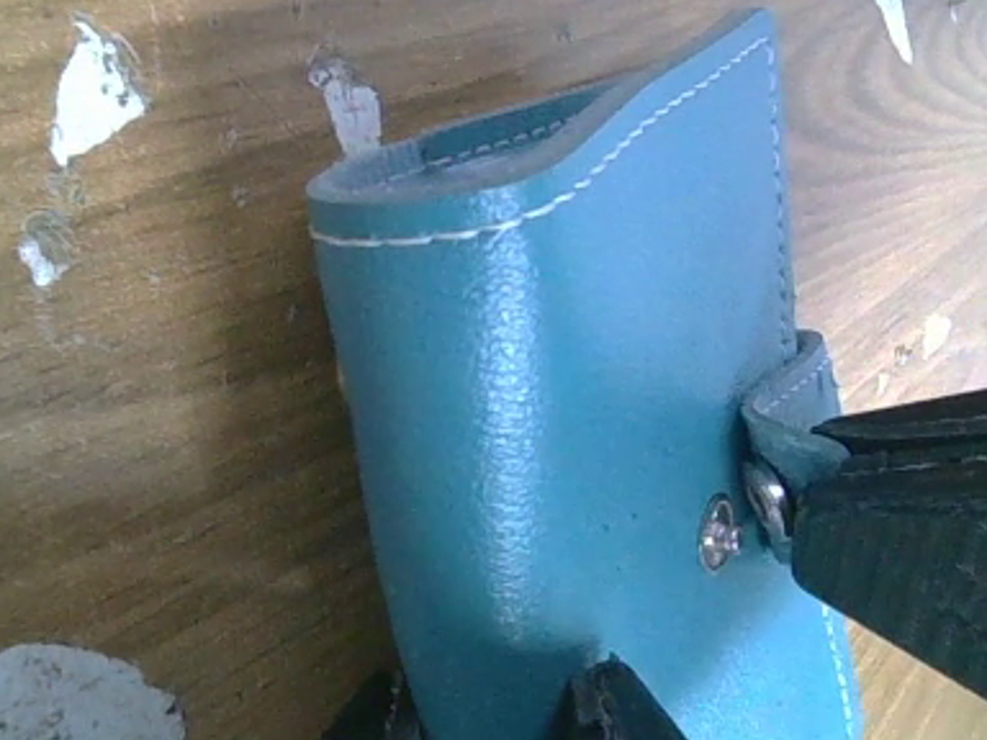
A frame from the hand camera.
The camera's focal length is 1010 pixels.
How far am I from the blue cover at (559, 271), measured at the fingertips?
About 48mm.
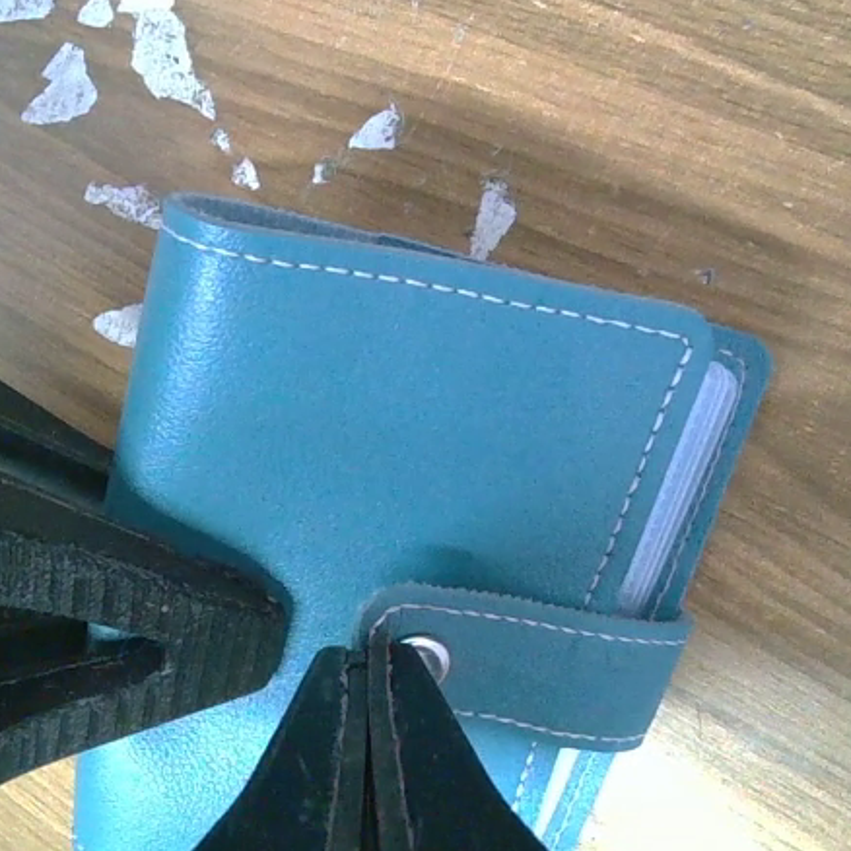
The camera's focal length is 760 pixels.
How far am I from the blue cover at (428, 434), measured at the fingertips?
About 33mm.
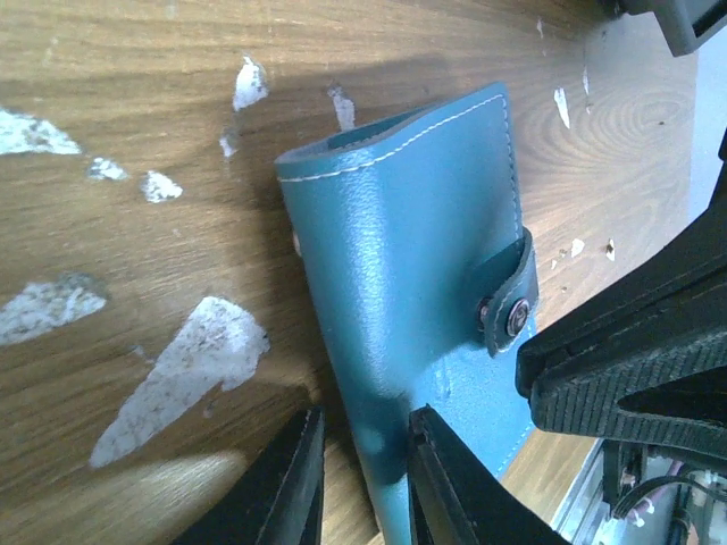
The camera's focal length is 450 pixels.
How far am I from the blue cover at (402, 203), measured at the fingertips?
About 50mm.
